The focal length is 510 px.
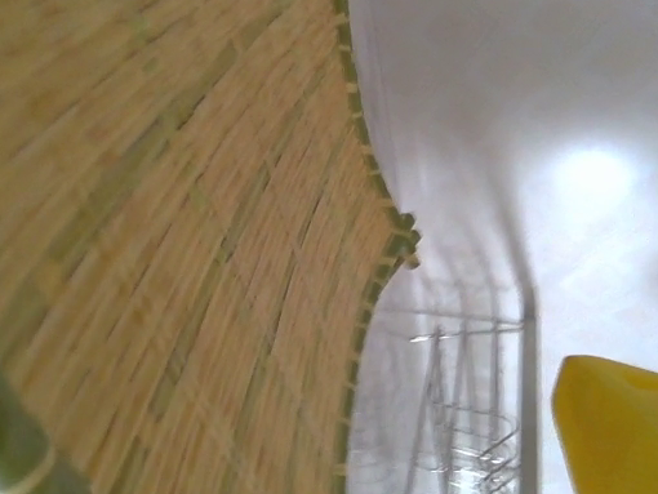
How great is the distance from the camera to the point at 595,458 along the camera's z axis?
8.6 centimetres

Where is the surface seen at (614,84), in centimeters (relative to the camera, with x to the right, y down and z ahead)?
(19.2, -10.9, 32.9)

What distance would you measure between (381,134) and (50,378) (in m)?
0.33

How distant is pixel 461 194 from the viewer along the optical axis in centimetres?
41.8

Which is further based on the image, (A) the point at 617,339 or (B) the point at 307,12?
(A) the point at 617,339

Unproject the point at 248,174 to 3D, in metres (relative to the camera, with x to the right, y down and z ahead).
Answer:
(-0.026, -0.024, 0.163)

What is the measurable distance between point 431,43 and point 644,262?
0.24m

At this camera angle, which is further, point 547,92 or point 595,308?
point 595,308

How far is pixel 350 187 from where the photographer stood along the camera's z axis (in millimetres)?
254

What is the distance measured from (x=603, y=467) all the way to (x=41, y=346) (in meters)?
0.10

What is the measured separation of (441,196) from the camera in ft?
1.39

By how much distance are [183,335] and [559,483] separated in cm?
62.9

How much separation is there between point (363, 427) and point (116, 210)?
0.29 meters

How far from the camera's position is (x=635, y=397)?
2.93 inches

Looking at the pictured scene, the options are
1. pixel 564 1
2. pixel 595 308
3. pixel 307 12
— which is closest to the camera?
pixel 307 12

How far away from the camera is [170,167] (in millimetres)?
125

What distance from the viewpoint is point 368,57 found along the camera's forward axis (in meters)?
0.35

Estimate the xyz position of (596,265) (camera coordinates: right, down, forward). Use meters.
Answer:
(0.222, 0.015, 0.416)

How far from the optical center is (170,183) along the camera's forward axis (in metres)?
0.12

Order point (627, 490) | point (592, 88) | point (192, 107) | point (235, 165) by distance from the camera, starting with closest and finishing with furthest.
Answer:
point (627, 490) < point (192, 107) < point (235, 165) < point (592, 88)

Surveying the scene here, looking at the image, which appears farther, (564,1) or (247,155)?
(564,1)

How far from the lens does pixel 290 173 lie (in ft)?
0.63

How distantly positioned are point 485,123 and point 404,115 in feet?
0.20
